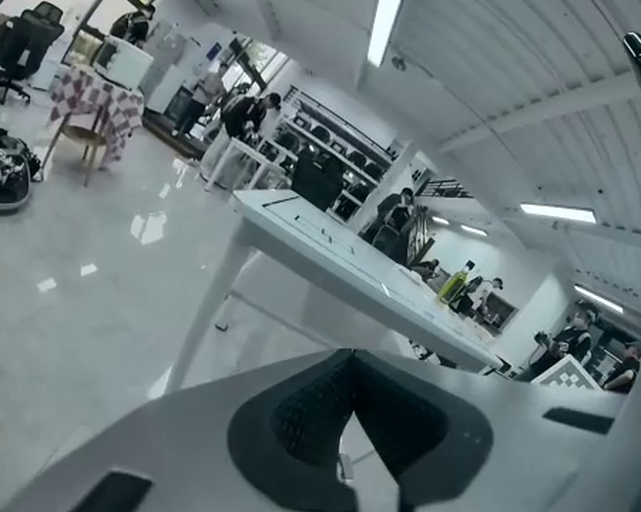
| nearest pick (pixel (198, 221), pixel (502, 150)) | Pixel (198, 221). |
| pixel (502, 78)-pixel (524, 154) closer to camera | Pixel (502, 78). |
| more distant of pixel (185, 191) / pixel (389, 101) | Pixel (389, 101). |
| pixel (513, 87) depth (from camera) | 1.28 meters. |
